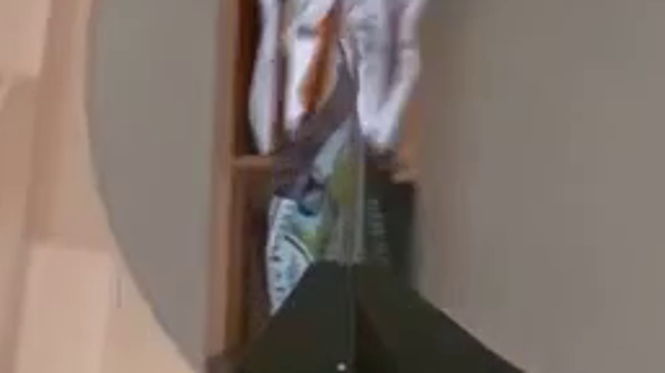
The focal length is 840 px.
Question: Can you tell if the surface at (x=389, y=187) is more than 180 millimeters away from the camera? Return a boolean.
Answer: True

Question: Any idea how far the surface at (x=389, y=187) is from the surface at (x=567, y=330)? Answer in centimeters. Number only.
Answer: 11.0

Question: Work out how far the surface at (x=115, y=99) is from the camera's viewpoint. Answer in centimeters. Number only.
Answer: 38.2

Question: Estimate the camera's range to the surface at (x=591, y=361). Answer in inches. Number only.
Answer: 13.7

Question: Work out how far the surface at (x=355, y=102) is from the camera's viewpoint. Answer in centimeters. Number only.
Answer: 29.4

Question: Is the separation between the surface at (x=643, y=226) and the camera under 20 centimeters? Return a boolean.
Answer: False

